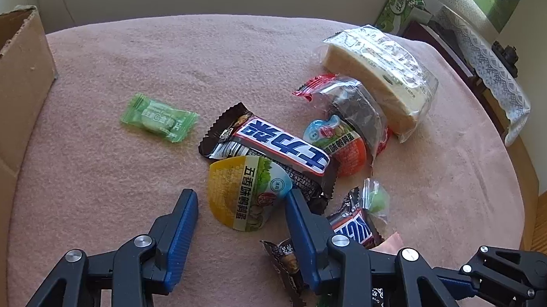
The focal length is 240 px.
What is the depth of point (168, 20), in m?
0.216
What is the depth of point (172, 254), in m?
0.074
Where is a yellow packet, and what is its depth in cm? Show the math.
Position in the image: (245, 186)
Endpoints: (211, 164), (272, 210)
Apparent size = sqrt((272 - 211)^2 + (210 - 164)^2) = 76 px
Physical size: about 4.0 cm
Depth = focal length * physical size / apparent size = 240 * 4.0 / 76 = 12.6 cm
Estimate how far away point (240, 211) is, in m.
0.119
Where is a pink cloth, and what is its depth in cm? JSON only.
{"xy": [94, 184], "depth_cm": 11.6}
